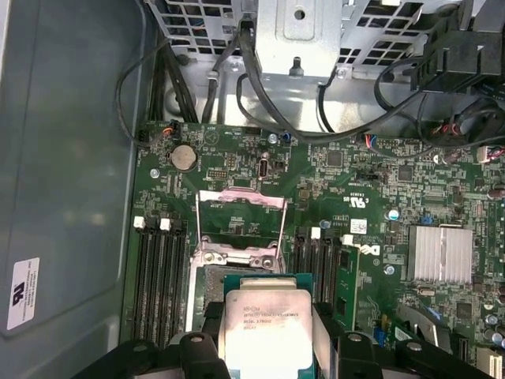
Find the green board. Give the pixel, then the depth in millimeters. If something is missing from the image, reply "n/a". x=347, y=181, 254 mm
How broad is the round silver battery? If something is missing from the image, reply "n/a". 23 mm.
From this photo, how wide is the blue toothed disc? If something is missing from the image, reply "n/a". n/a
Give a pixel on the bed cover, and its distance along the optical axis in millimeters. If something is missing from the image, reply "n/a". n/a
